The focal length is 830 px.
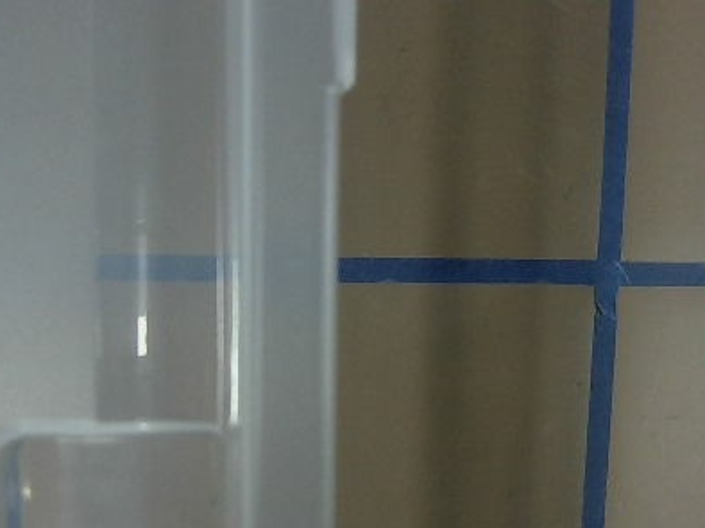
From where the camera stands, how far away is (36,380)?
0.313 m

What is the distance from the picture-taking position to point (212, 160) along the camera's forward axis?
31.2cm

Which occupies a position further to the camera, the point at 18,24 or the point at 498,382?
the point at 498,382

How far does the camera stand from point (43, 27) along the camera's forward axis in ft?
0.989

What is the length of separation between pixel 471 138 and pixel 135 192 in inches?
5.01

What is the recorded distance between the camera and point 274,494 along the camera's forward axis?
1.075ft

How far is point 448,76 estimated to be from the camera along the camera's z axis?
31.7 centimetres

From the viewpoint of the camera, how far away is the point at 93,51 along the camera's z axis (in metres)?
0.304

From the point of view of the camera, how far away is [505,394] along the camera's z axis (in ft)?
1.093

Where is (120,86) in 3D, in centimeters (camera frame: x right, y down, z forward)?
(-8.3, -6.3, 30.6)

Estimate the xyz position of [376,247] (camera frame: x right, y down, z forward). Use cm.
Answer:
(0.9, -0.6, 32.2)

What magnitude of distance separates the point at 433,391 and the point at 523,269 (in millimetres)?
60

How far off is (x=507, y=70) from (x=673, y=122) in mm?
72

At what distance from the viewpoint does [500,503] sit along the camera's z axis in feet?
1.109

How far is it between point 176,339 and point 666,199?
20.1 cm

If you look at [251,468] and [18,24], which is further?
[251,468]

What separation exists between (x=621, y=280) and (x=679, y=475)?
90 mm

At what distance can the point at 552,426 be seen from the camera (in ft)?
1.104

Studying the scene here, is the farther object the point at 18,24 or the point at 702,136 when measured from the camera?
the point at 702,136

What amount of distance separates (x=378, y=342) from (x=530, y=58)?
12.5cm

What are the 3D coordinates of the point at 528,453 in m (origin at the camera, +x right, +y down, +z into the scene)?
(0.072, 0.078, 0.337)
